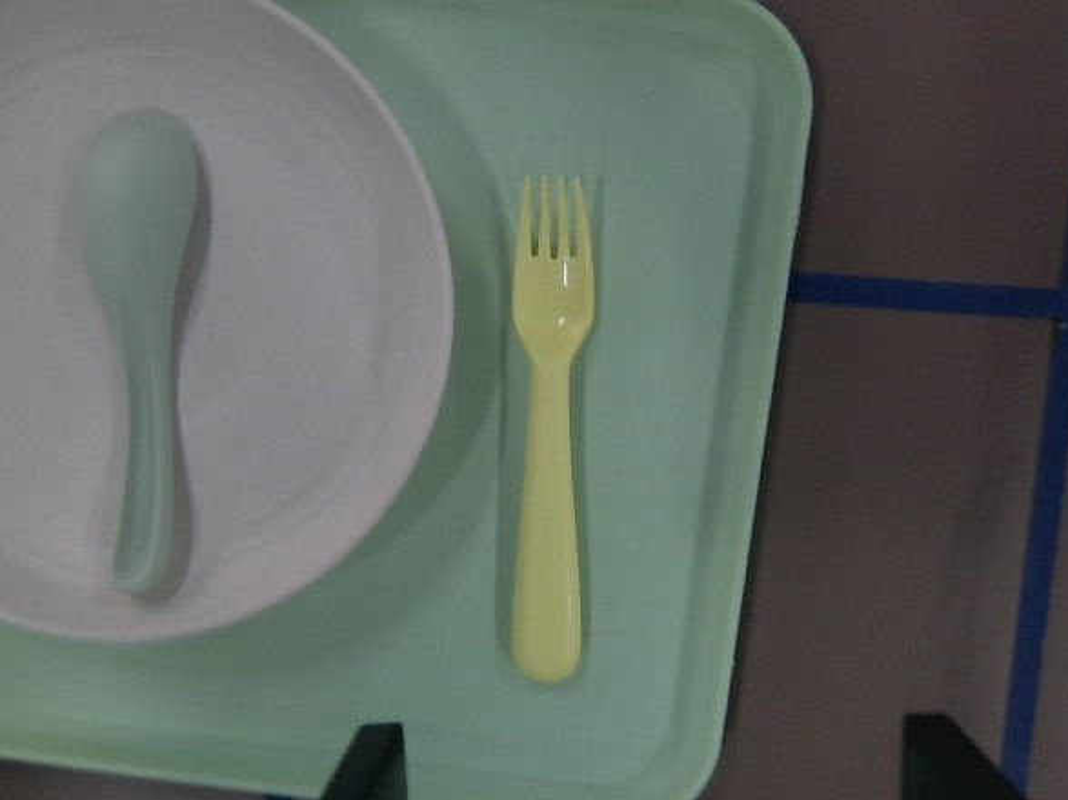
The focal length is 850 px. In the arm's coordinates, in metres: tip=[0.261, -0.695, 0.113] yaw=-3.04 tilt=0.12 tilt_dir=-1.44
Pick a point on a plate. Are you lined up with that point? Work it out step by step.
Plate: pixel (317, 308)
Going straight down, the gripper lands at: (628, 624)
Gap right in the picture ≈ -0.096 m
Gap up in the picture ≈ 0.103 m
Picture right, in the arm's axes = (cos(yaw), sin(yaw)) = (cos(-3.04), sin(-3.04)) = (-0.995, -0.101)
Picture up, in the arm's axes = (-sin(yaw), cos(yaw)) = (0.101, -0.995)
Move = gap right · picture right + gap up · picture up = -0.096 · (-0.995, -0.101) + 0.103 · (0.101, -0.995) = (0.106, -0.093) m
Target = tip + move = (0.261, -0.695) + (0.106, -0.093) = (0.367, -0.788) m
Distance to move = √(0.106² + (-0.093)²) = 0.141 m
Lined up (within 0.02 m)? 0.141 ≥ 0.02, so no
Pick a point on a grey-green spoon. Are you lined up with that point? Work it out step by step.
Grey-green spoon: pixel (139, 173)
Going straight down, the gripper lands at: (628, 624)
Gap right in the picture ≈ -0.143 m
Gap up in the picture ≈ 0.142 m
Picture right, in the arm's axes = (cos(yaw), sin(yaw)) = (cos(-3.04), sin(-3.04)) = (-0.995, -0.101)
Picture up, in the arm's axes = (-sin(yaw), cos(yaw)) = (0.101, -0.995)
Move = gap right · picture right + gap up · picture up = -0.143 · (-0.995, -0.101) + 0.142 · (0.101, -0.995) = (0.157, -0.127) m
Target = tip + move = (0.261, -0.695) + (0.157, -0.127) = (0.418, -0.822) m
Distance to move = √(0.157² + (-0.127)²) = 0.202 m
Lined up (within 0.02 m)? 0.202 ≥ 0.02, so no
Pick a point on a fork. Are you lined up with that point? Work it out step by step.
Fork: pixel (552, 268)
Going straight down, the gripper lands at: (628, 624)
Gap right in the picture ≈ -0.022 m
Gap up in the picture ≈ 0.114 m
Picture right, in the arm's axes = (cos(yaw), sin(yaw)) = (cos(-3.04), sin(-3.04)) = (-0.995, -0.101)
Picture up, in the arm's axes = (-sin(yaw), cos(yaw)) = (0.101, -0.995)
Move = gap right · picture right + gap up · picture up = -0.022 · (-0.995, -0.101) + 0.114 · (0.101, -0.995) = (0.033, -0.111) m
Target = tip + move = (0.261, -0.695) + (0.033, -0.111) = (0.294, -0.806) m
Distance to move = √(0.033² + (-0.111)²) = 0.116 m
Lined up (within 0.02 m)? 0.116 ≥ 0.02, so no
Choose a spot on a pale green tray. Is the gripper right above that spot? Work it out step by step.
Pale green tray: pixel (674, 100)
Going straight down, the gripper lands at: (628, 624)
Gap right in the picture ≈ 0.018 m
Gap up in the picture ≈ 0.165 m
Picture right, in the arm's axes = (cos(yaw), sin(yaw)) = (cos(-3.04), sin(-3.04)) = (-0.995, -0.101)
Picture up, in the arm's axes = (-sin(yaw), cos(yaw)) = (0.101, -0.995)
Move = gap right · picture right + gap up · picture up = 0.018 · (-0.995, -0.101) + 0.165 · (0.101, -0.995) = (-0.001, -0.166) m
Target = tip + move = (0.261, -0.695) + (-0.001, -0.166) = (0.260, -0.861) m
Distance to move = √((-0.001)² + (-0.166)²) = 0.166 m
Lined up (within 0.02 m)? 0.166 ≥ 0.02, so no
